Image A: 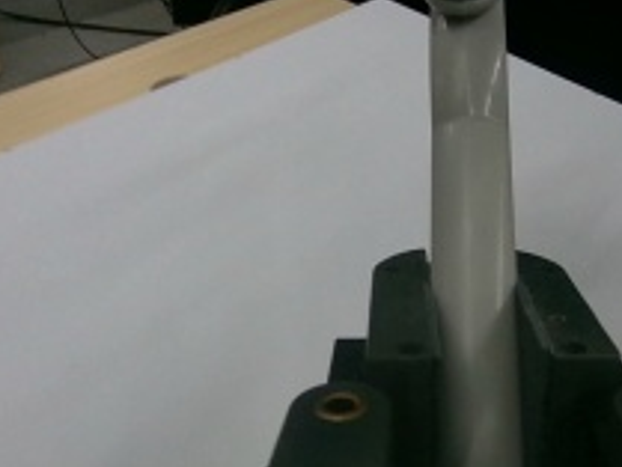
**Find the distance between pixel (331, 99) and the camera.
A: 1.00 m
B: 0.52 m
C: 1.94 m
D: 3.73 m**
B

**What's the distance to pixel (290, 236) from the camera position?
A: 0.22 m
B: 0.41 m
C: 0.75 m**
B

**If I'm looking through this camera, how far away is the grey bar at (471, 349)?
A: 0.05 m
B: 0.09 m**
B

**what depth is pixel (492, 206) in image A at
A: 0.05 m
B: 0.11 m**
B

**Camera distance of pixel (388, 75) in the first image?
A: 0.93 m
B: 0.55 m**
B

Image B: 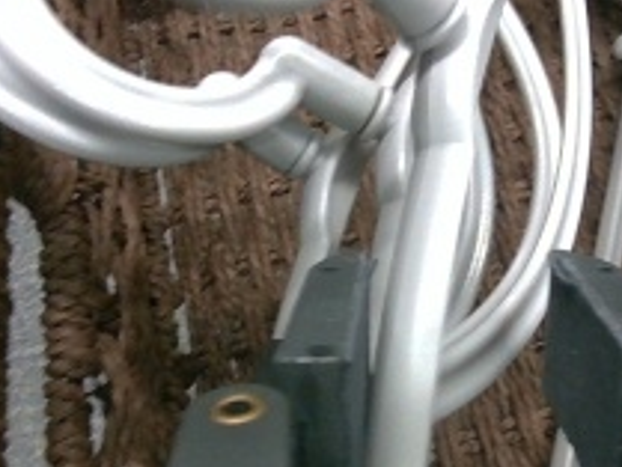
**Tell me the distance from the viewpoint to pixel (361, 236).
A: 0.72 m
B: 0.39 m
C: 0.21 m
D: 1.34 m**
C

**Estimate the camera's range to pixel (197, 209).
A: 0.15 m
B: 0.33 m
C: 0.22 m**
C

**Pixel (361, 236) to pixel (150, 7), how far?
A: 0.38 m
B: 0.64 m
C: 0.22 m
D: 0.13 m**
D

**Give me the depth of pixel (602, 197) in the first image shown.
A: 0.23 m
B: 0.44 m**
B

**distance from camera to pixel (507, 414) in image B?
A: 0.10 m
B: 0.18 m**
B

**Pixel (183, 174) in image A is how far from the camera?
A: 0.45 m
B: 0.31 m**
A

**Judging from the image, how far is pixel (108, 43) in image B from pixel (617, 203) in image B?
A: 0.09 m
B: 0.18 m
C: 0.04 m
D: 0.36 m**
B

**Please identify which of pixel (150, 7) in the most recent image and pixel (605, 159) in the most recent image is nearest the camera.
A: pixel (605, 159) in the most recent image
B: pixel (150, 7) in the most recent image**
A

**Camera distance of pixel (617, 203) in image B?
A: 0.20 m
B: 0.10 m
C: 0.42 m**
A

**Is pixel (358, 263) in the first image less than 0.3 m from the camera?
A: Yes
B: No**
B

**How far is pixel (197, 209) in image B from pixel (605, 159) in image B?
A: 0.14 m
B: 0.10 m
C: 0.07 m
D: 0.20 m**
A

